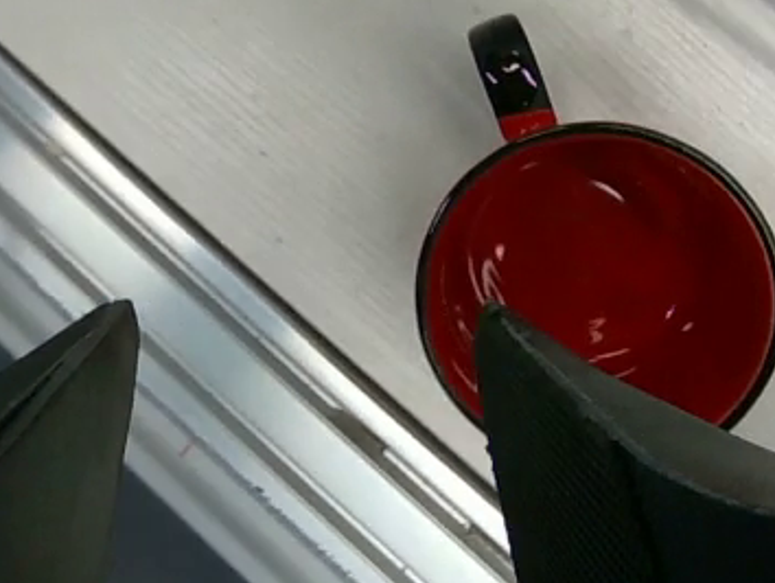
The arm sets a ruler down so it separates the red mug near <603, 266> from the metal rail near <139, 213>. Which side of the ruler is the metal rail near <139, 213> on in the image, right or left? left
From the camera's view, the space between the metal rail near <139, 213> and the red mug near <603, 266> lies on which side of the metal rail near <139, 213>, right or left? right
